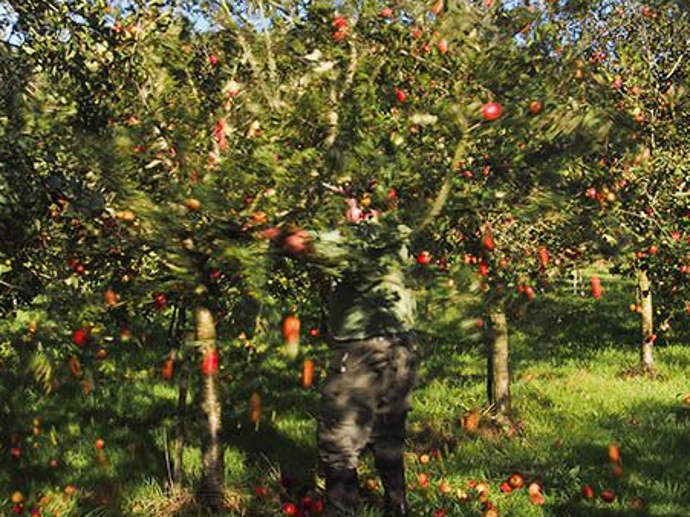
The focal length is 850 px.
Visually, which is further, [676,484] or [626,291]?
[626,291]

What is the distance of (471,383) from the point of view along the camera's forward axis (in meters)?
10.4

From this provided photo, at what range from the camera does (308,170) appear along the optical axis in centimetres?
373

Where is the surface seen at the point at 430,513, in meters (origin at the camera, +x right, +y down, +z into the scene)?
(0.60, 1.78, 5.94)

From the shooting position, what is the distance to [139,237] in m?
3.88

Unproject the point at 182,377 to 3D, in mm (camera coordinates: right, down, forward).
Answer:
(-1224, 893, 6380)

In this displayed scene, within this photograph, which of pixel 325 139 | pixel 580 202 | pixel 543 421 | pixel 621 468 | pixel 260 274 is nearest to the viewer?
pixel 260 274

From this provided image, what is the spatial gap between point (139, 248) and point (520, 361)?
8406 millimetres

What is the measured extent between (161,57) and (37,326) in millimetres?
1778

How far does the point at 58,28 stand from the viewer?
485cm

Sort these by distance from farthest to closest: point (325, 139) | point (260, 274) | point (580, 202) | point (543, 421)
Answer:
point (543, 421) → point (580, 202) → point (325, 139) → point (260, 274)

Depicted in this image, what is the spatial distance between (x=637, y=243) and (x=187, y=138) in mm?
3469

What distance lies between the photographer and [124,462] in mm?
7202

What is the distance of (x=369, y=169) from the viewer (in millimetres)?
3618

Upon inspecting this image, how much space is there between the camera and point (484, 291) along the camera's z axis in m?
3.65

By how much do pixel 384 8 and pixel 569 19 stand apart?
3.77 feet

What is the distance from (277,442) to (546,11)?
454cm

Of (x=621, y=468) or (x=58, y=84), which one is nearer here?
(x=58, y=84)

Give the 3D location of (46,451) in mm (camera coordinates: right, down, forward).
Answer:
(-2622, 1699, 7422)

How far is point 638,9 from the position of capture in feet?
26.3

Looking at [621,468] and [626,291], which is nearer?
[621,468]

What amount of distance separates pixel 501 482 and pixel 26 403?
4962 mm

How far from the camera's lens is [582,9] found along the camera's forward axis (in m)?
4.98
